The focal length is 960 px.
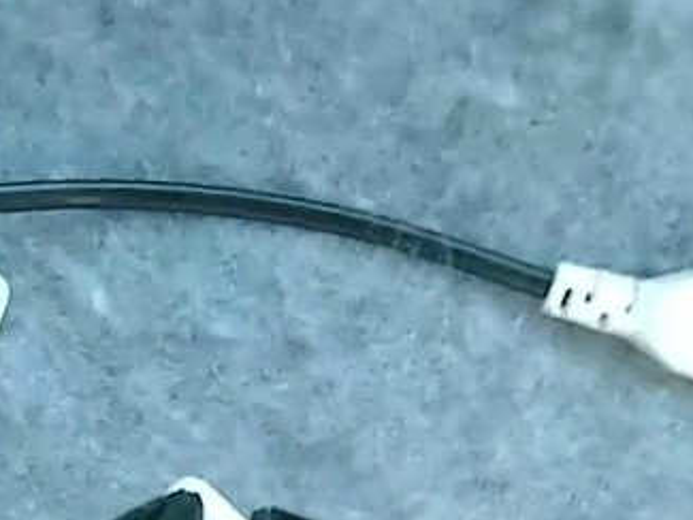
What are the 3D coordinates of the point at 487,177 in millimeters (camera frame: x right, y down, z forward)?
(25, -15, 178)

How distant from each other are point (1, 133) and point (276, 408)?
0.071 meters

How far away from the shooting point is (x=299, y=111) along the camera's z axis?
0.175 m

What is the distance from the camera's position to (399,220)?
0.583ft

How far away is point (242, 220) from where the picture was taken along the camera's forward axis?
0.177m

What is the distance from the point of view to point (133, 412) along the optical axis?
0.179 meters

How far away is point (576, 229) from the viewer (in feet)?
0.589

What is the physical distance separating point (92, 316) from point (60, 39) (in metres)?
0.049

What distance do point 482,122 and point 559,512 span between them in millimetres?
75

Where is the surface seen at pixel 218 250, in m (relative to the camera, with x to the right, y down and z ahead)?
(-0.024, -0.002, 0.177)

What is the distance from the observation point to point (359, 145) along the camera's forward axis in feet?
0.579

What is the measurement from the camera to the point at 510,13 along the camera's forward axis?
17.6cm

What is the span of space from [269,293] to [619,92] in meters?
0.072

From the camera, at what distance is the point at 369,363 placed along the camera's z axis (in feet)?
0.589
